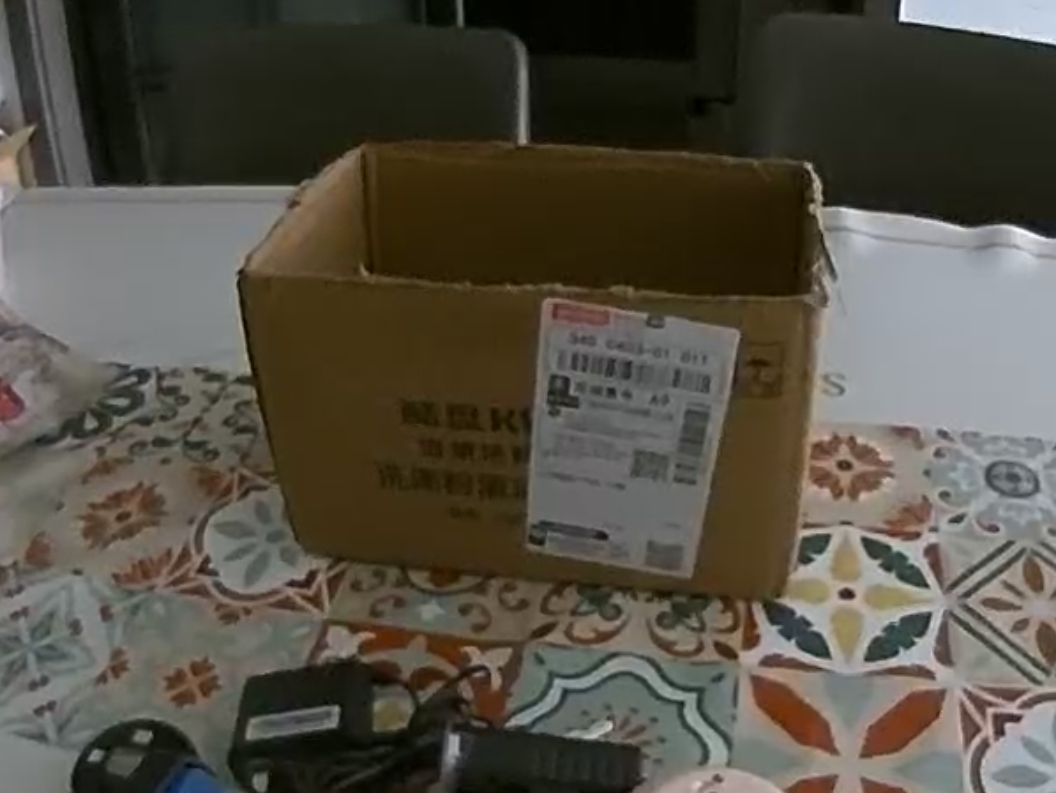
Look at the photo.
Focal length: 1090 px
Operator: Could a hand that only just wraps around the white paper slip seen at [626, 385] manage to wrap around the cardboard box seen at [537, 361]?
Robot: No
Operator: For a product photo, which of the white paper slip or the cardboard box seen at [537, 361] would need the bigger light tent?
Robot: The cardboard box
